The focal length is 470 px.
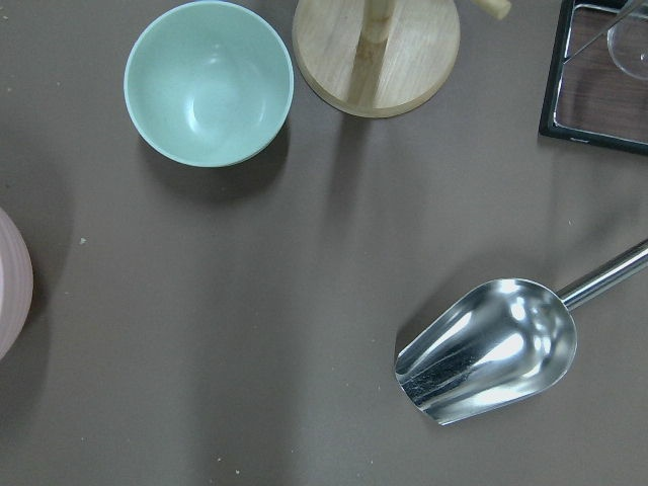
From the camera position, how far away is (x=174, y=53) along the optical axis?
39.4 centimetres

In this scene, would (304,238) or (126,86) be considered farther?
(304,238)

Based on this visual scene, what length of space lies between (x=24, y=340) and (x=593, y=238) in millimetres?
513

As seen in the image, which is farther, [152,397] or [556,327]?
[152,397]

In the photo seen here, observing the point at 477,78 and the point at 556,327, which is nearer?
the point at 556,327

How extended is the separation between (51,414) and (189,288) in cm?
16.5

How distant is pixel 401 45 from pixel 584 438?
1.246ft

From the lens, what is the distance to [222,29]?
1.283 feet

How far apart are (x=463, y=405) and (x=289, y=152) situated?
26.4cm

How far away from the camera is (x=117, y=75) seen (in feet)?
1.400

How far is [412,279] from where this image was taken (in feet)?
1.357

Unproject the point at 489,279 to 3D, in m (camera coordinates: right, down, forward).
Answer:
(0.145, 0.034, 0.413)

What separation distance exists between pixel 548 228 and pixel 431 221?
0.103 m

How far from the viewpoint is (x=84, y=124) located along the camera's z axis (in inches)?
16.72

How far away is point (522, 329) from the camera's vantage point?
38.5 centimetres

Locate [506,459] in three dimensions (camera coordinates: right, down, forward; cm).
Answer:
(15.7, 18.9, 40.5)

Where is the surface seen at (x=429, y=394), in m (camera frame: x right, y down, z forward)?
(0.088, 0.129, 0.396)

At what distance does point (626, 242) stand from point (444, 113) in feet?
0.644

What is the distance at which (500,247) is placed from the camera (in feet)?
1.358

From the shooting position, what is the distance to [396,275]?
0.414 m

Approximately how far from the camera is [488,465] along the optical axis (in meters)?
0.405
